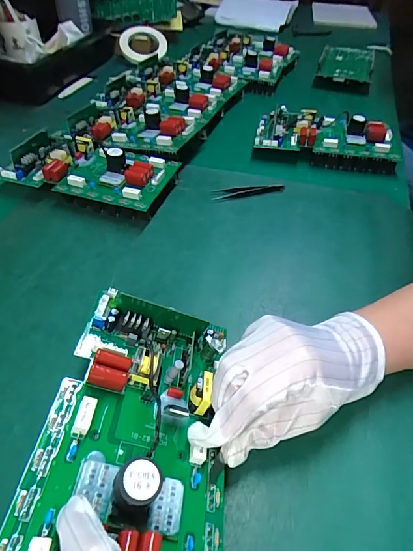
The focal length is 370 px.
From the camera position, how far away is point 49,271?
41.9 cm

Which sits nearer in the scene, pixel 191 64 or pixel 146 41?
pixel 191 64

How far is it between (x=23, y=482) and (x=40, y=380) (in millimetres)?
126

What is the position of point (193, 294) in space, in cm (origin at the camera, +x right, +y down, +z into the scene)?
(-1.5, 2.1, 40.9)

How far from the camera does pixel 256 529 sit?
25.8 cm

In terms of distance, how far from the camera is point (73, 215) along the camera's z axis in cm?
48.6

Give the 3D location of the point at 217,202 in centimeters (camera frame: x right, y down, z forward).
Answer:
(1.5, -10.3, 51.8)

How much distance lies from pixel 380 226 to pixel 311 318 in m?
0.193

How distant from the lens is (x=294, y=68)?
0.896 metres

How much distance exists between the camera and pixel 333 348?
264 mm

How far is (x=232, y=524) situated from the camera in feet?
0.854

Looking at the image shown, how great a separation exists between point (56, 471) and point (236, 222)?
0.353 meters

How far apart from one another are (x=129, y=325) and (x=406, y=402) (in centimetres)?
24.8

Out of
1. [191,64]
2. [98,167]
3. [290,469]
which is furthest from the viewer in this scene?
[191,64]

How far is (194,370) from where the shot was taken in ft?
1.026

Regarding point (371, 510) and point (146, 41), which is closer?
point (371, 510)

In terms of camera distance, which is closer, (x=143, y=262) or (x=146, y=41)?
(x=143, y=262)

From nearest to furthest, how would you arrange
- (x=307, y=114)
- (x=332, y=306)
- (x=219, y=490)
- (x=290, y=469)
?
(x=219, y=490)
(x=290, y=469)
(x=332, y=306)
(x=307, y=114)

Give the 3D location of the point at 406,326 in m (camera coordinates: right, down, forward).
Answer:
(0.170, 0.043, 0.312)

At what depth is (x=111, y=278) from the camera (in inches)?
16.48

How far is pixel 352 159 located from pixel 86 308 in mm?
460

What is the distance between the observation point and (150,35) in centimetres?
85.8

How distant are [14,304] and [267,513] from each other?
1.006ft
